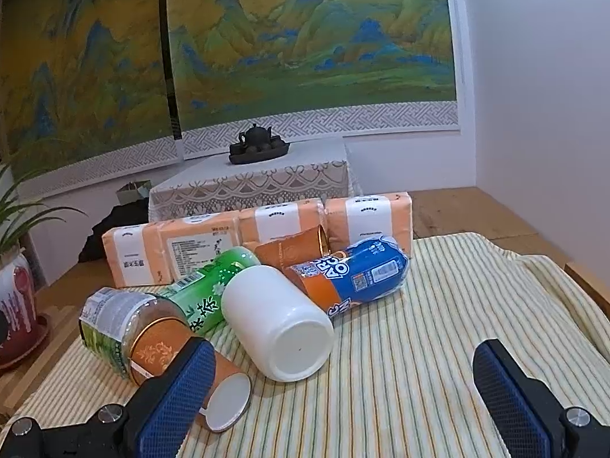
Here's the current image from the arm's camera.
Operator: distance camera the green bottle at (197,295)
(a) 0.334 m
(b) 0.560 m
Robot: a
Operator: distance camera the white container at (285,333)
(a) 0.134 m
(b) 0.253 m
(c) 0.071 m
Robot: b
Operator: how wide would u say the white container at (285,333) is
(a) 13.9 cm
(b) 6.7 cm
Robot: b
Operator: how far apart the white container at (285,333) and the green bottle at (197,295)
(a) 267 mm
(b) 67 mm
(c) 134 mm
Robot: c
